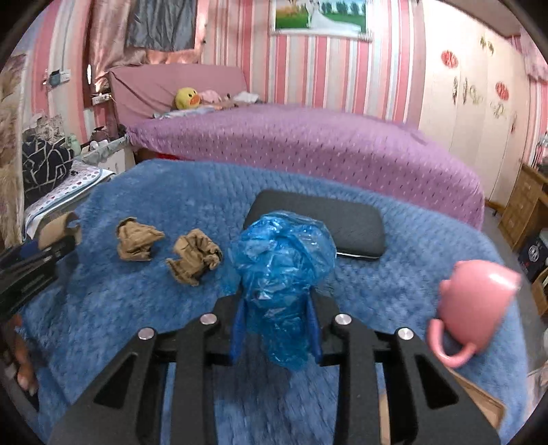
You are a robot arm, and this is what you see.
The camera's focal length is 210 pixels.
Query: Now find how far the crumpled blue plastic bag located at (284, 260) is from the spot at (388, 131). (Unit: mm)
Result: I get 1291 mm.
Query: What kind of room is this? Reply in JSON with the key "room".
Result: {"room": "bedroom"}
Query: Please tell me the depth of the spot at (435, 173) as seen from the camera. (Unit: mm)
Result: That's 628 mm.
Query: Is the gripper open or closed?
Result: The gripper looks closed, or nearly so, around something.
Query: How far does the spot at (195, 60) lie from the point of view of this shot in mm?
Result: The spot at (195, 60) sits about 1632 mm away.
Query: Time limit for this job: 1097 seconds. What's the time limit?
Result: 1097 seconds.
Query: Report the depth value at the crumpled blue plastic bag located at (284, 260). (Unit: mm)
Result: Depth: 102 mm.
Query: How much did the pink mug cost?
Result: Can't tell from the photo.
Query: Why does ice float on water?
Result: Ice floats because it is less dense than liquid water.
